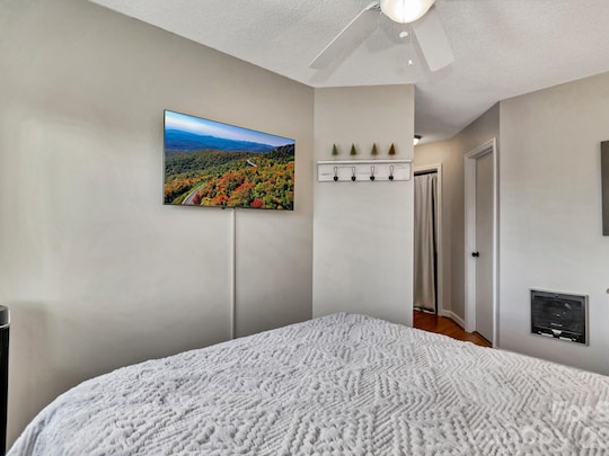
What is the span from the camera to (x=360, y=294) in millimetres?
2953

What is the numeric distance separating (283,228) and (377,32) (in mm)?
1514

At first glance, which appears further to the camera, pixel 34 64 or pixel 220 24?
pixel 220 24

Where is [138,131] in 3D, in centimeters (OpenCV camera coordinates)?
(-99, -58, 205)

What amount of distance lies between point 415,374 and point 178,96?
81.7 inches

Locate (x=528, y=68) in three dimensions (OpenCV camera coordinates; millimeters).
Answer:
(1669, -1195, 2546)

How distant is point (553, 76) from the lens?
2.68 m

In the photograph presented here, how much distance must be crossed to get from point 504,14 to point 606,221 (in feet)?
5.78

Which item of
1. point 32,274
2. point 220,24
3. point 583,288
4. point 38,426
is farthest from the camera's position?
point 583,288

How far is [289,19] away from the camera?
79.1 inches

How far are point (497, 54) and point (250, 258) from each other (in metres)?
2.26

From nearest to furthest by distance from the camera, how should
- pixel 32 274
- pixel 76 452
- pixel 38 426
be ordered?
pixel 76 452
pixel 38 426
pixel 32 274

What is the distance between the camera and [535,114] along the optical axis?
9.76ft

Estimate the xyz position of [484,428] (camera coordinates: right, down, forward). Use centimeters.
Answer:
(49, 54, 93)

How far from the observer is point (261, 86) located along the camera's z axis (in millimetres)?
2650

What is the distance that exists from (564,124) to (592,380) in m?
2.42

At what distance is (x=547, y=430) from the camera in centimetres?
90

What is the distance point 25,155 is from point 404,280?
8.60 feet

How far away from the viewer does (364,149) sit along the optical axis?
116 inches

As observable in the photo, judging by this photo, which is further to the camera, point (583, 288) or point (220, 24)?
point (583, 288)

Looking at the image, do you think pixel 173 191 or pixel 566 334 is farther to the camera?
pixel 566 334

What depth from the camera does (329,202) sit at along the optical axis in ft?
9.77

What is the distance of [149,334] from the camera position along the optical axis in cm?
208
